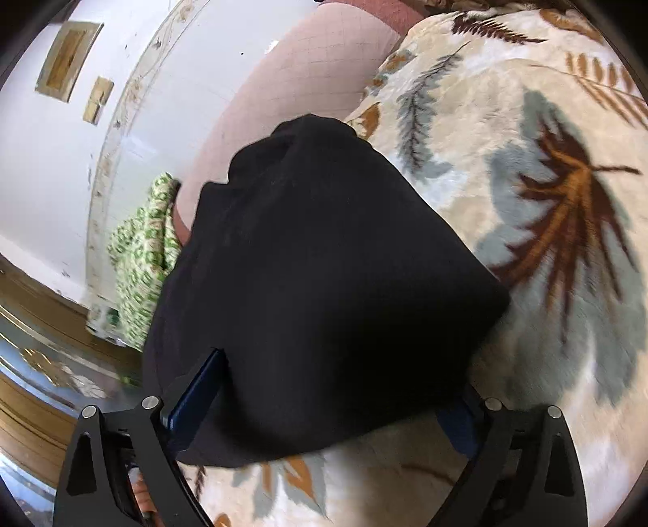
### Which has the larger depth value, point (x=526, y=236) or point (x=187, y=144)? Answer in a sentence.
That would be point (x=187, y=144).

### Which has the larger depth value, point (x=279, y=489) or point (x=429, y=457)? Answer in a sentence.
That would be point (x=279, y=489).

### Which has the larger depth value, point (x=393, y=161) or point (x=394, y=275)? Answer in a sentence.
That would be point (x=393, y=161).

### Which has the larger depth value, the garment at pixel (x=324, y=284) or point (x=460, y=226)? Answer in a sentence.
That would be point (x=460, y=226).

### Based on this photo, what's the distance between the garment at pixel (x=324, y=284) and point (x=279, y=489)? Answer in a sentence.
They're about 7.1 inches apart.

